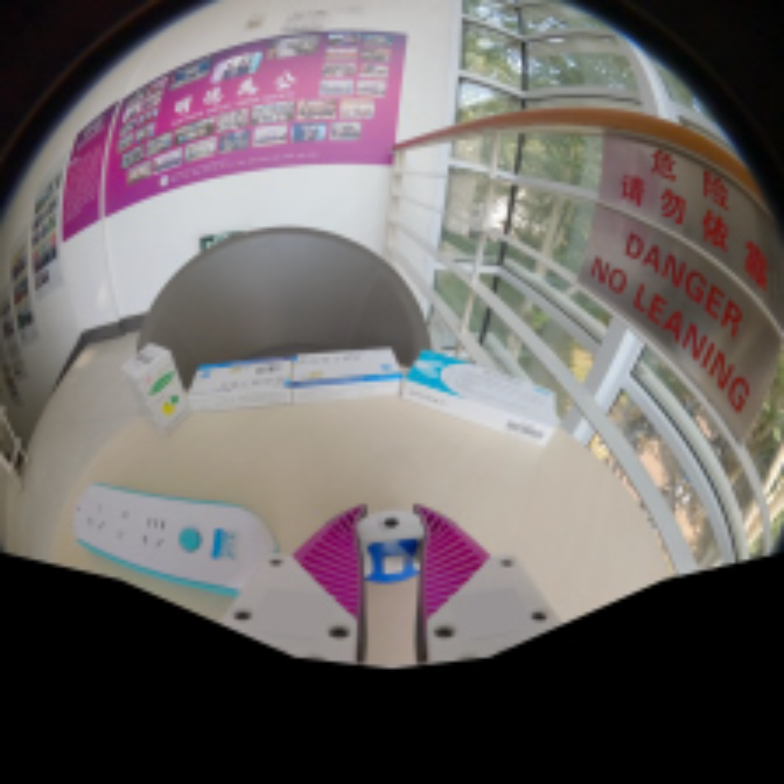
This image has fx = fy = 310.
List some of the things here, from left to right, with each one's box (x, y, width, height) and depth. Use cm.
1. small white green box: [122, 343, 67, 87], 20.7 cm
2. gray chair: [136, 228, 294, 157], 83.2 cm
3. white blue box: [189, 357, 101, 53], 28.1 cm
4. white blue box: [290, 346, 112, 56], 30.4 cm
5. white blue box: [402, 350, 158, 94], 27.8 cm

